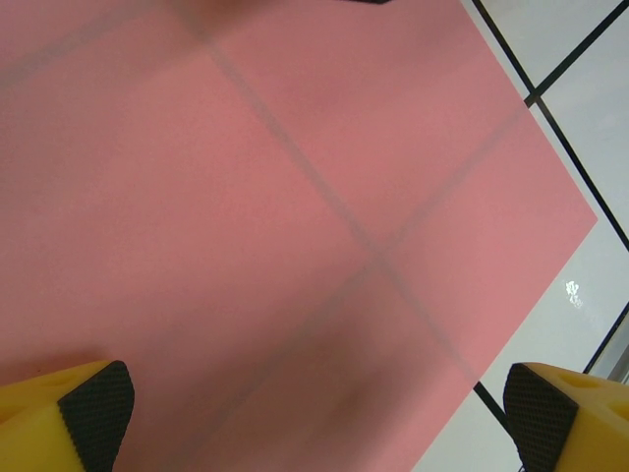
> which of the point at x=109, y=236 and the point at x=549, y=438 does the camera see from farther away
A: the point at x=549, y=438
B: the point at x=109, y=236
B
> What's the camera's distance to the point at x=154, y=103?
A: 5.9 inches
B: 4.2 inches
B
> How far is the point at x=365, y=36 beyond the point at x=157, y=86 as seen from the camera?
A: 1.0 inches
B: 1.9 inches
A
